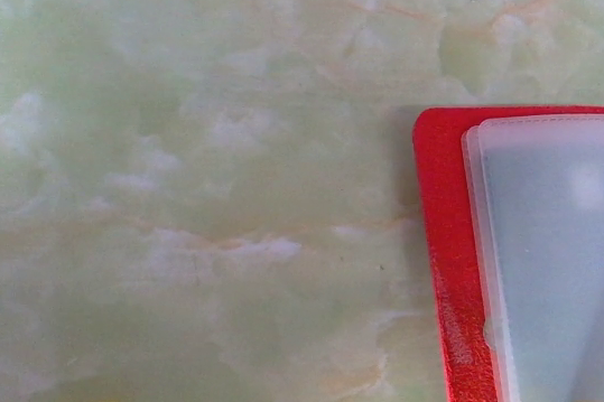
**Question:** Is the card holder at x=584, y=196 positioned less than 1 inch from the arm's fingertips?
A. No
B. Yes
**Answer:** A.

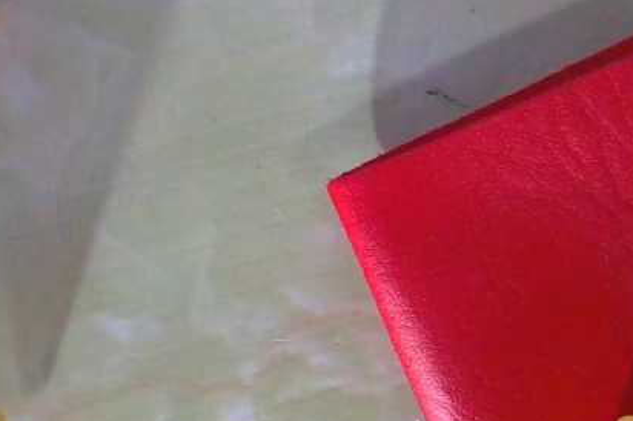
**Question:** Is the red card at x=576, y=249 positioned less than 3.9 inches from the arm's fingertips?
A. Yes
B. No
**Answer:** A.

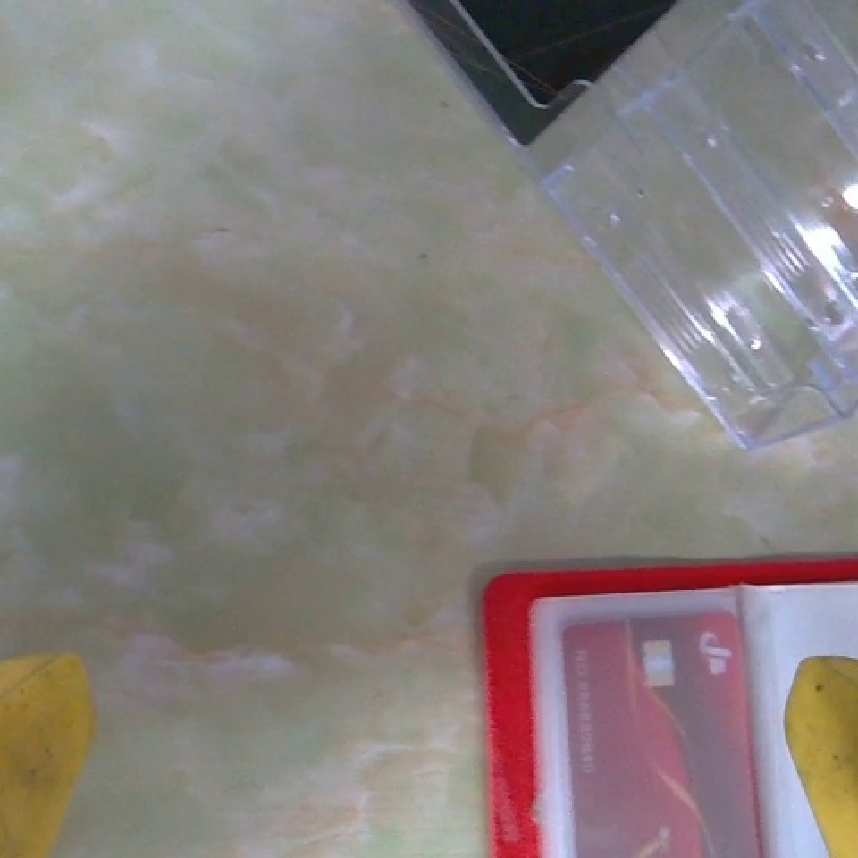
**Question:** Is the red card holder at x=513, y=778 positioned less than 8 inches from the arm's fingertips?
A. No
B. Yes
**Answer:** B.

